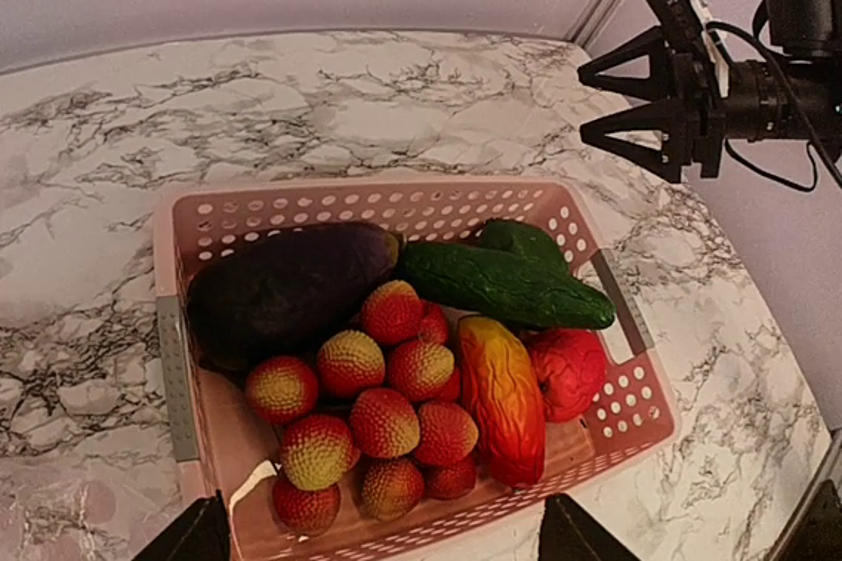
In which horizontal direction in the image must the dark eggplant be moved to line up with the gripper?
right

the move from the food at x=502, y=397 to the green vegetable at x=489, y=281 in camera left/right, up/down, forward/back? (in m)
left 0.005, then up 0.068, then forward 0.019

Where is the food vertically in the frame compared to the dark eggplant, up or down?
down

